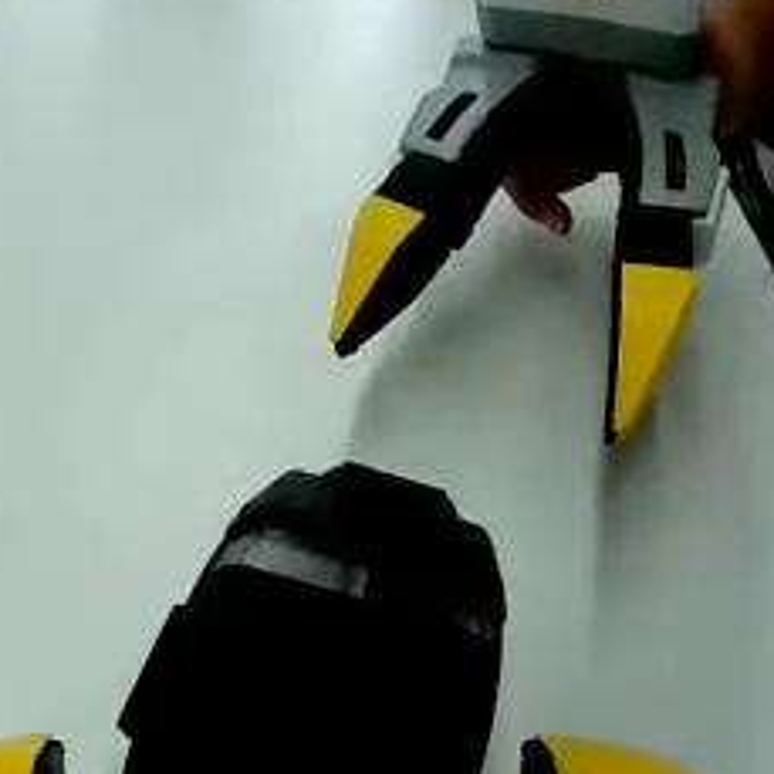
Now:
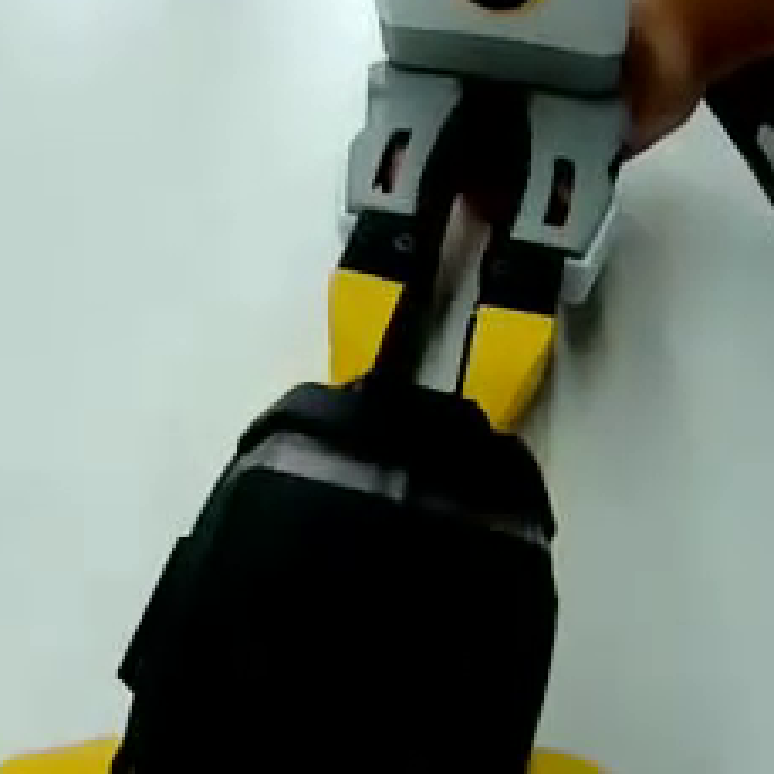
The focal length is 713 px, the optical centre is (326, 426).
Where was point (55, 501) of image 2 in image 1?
[72, 537]
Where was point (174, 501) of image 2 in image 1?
[184, 537]
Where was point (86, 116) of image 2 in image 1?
[95, 153]
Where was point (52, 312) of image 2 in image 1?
[66, 352]
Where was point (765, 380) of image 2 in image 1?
[755, 411]
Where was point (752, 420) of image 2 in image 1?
[740, 452]
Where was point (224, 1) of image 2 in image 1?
[229, 33]
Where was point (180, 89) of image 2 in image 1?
[187, 126]
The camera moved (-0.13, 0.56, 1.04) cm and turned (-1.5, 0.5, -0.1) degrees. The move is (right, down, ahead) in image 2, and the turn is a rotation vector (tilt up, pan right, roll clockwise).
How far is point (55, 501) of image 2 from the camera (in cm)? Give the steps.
Match in image 1: (72, 537)
Lens distortion: too large to triangulate
Estimated depth ≈ 16.4 cm
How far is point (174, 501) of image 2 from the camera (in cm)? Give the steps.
Match in image 1: (184, 537)
Lens distortion: small
Without the rotation = (184, 537) rotated by (1.5, -0.5, 0.1) degrees = (178, 518)
Shift in y = 518 - 501 = 17 px
Pixels from centre = 518 - 426 = 92 px
Depth = (focal length * move down - pixels from centre * move ahead) / shift = (713 * 0.56 - 92 * 1.04) / 17 = (399.28 - 95.68) / 17 = 303.6 / 17 = 17.9 cm
